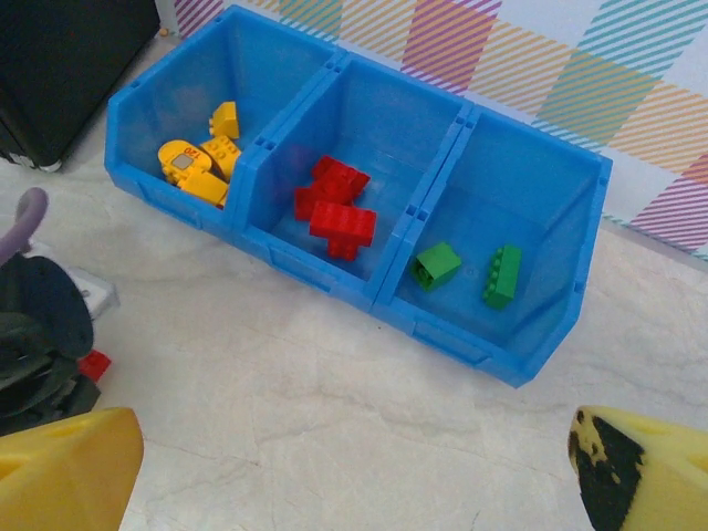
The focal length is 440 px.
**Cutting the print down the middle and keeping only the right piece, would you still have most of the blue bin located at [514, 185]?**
yes

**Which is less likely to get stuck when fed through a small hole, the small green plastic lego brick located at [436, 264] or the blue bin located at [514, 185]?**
the small green plastic lego brick

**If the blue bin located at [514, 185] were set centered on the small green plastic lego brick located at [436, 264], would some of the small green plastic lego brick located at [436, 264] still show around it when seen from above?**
no

